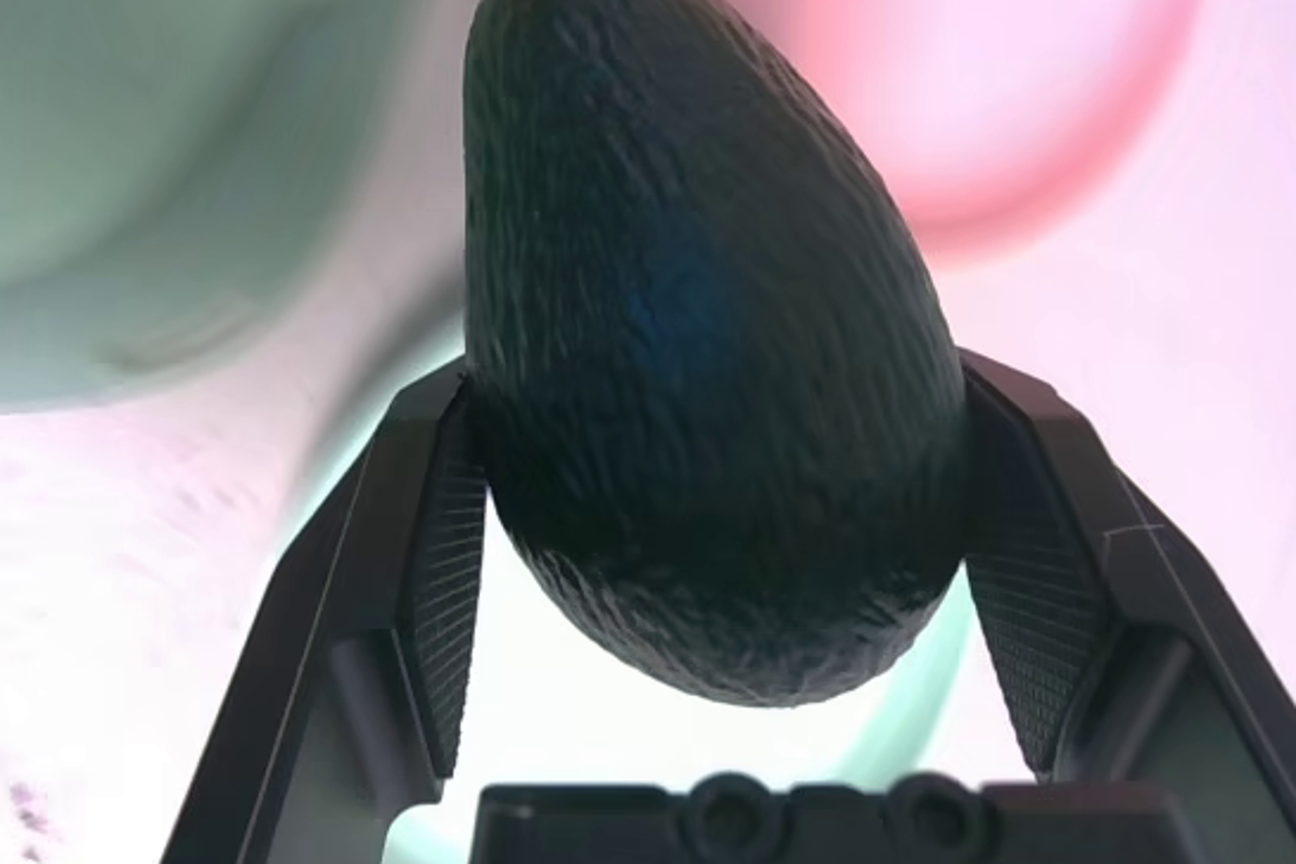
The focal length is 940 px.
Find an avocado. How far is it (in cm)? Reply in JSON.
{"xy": [720, 407], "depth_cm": 9.1}
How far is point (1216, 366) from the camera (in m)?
0.322
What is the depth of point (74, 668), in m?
0.200
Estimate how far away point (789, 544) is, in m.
0.092
